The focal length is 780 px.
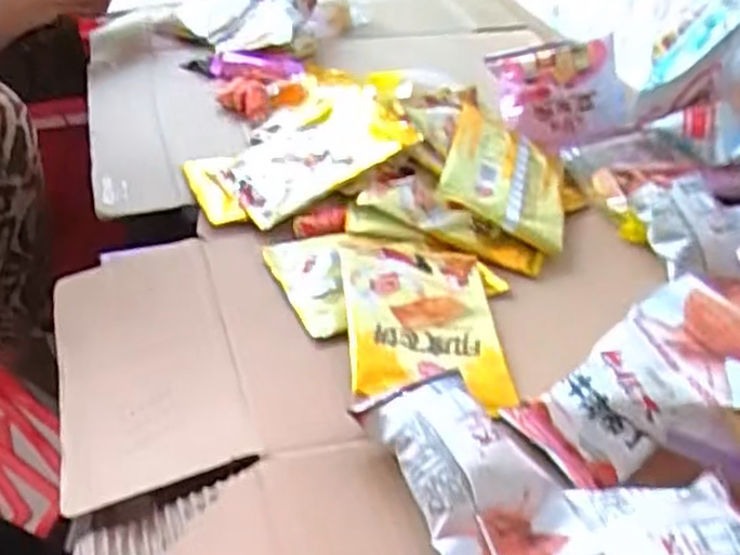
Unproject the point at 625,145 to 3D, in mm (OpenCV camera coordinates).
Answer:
(218, -114, 703)

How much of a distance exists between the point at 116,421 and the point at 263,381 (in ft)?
0.31

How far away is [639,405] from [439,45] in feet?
2.13

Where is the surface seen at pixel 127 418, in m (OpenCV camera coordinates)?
(-0.150, 0.086, 0.466)

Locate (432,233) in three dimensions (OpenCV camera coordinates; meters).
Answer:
(0.046, -0.034, 0.612)

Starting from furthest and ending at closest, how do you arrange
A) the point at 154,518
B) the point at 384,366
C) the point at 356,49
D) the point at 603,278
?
the point at 356,49 → the point at 603,278 → the point at 384,366 → the point at 154,518

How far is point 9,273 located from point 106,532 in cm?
47.0

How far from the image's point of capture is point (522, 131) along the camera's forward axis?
719mm

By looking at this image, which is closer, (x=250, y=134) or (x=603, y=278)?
(x=603, y=278)

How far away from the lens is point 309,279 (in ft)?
1.83

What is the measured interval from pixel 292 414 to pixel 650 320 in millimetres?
211

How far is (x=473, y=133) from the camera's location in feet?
2.21

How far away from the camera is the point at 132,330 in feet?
1.75

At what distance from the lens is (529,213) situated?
0.62m

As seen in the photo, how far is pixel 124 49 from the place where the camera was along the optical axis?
91.1 centimetres

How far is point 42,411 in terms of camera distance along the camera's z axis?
87.5 centimetres

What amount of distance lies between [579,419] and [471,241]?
0.20 m

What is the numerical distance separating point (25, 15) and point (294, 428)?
0.69 metres

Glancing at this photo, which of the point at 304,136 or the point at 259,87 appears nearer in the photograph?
the point at 304,136

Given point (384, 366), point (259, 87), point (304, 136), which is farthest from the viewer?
point (259, 87)

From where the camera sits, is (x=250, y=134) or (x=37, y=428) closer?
(x=250, y=134)

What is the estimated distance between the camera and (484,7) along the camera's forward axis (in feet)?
3.56

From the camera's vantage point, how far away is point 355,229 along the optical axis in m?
0.60
